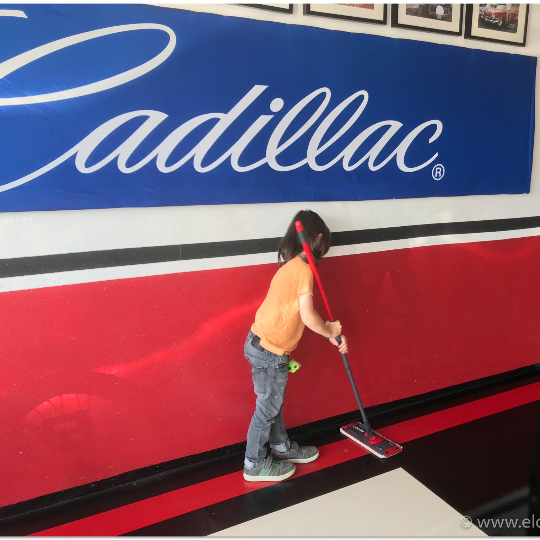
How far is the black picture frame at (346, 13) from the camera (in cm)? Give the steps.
Opposite edges: (304, 13), (386, 13)
Physical span: about 36.9 cm
Span in pixels = 386 - 304 = 82 px
Focal length: about 540 px
Distance from the camera = focal length * physical span / span in pixels = 540 * 36.9 / 82 = 243.0 cm
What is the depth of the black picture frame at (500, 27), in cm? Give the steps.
Opposite edges: (465, 24), (527, 24)
Physical span: about 32.6 cm
Span in pixels = 527 - 465 = 62 px
Distance from the camera = focal length * physical span / span in pixels = 540 * 32.6 / 62 = 283.9 cm
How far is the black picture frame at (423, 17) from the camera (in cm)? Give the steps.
Opposite edges: (391, 16), (462, 19)
Physical span: about 34.4 cm
Span in pixels = sqrt((462 - 391)^2 + (19 - 16)^2) = 71 px
Distance from the camera = focal length * physical span / span in pixels = 540 * 34.4 / 71 = 261.6 cm
